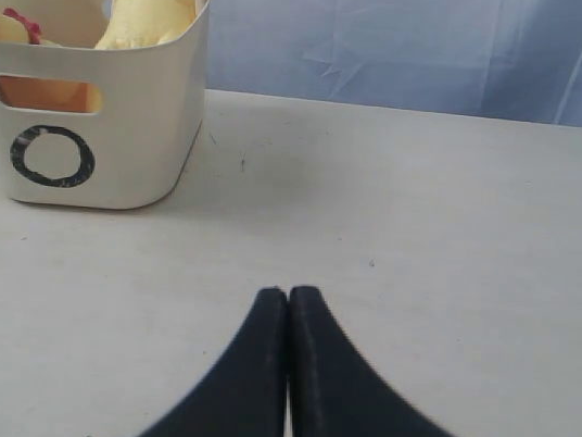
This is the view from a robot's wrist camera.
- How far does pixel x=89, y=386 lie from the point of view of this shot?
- The depth is 32.1 cm.
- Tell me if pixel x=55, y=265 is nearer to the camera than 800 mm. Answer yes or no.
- yes
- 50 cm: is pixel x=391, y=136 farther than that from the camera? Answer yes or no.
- yes
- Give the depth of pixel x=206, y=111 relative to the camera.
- About 63.7 cm.
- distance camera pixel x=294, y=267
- Pixel x=294, y=267 sits about 41.9 cm away.
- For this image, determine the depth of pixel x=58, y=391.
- 31.6 cm, roughly.
